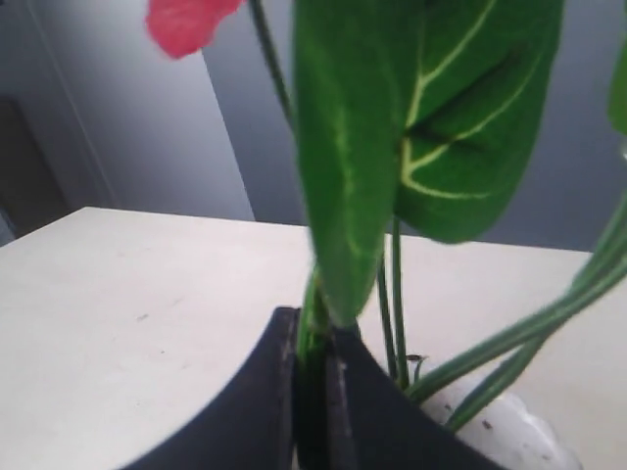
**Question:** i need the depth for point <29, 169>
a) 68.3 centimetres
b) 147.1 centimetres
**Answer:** b) 147.1 centimetres

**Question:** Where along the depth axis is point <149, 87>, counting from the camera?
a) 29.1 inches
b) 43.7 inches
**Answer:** b) 43.7 inches

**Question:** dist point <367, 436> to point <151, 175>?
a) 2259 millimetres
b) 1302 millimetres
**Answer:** b) 1302 millimetres

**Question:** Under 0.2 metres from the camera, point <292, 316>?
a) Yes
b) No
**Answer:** a) Yes

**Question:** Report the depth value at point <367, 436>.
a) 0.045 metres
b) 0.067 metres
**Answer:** b) 0.067 metres

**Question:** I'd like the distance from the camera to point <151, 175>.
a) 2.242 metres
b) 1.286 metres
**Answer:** b) 1.286 metres

